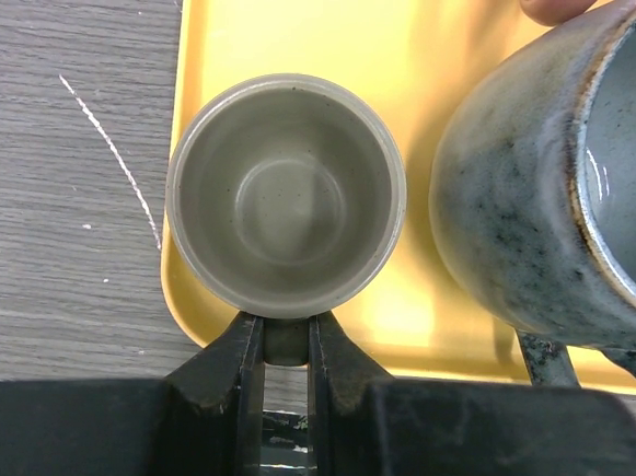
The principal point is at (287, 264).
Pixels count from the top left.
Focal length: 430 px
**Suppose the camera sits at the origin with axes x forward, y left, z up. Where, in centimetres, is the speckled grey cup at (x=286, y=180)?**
13.8, 0.1, 2.7

